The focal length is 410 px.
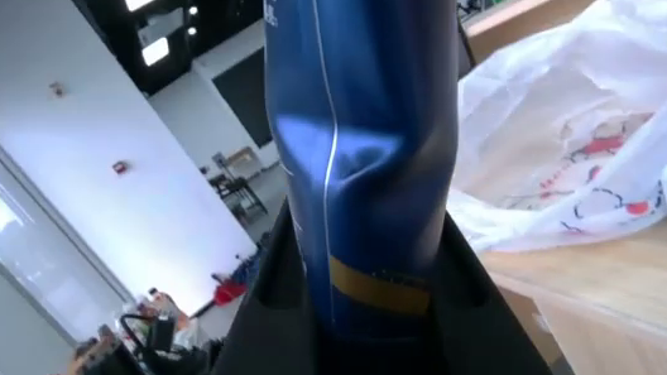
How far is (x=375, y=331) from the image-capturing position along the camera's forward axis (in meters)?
0.076

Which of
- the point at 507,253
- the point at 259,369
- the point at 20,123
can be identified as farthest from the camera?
the point at 20,123

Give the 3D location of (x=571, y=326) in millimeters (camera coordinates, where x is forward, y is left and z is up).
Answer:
(362, -209, -123)

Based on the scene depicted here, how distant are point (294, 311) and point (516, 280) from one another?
0.368 meters

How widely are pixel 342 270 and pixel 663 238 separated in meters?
0.368

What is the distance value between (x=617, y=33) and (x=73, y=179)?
3.342 meters

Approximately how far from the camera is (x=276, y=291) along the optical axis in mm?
85

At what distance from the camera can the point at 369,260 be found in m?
0.067

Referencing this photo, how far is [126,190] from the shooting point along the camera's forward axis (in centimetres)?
305.8

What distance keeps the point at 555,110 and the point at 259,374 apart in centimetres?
62.9

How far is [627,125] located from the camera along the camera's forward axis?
496 mm

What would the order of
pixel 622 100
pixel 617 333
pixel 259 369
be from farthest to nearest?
pixel 622 100
pixel 617 333
pixel 259 369

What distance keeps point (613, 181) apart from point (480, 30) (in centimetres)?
58.5

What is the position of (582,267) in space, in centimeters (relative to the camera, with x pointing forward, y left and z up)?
(35.5, -21.4, -6.9)

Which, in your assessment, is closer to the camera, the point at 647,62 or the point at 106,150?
the point at 647,62

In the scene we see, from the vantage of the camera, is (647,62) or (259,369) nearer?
(259,369)

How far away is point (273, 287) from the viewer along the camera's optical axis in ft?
0.281

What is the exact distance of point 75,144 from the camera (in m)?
2.956

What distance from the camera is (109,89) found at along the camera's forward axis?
117.79 inches

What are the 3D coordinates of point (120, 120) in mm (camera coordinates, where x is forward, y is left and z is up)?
(3023, 1563, 487)

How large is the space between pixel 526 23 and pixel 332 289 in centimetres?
92.7

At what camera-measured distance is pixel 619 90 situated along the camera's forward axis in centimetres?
51.7

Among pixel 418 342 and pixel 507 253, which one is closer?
pixel 418 342
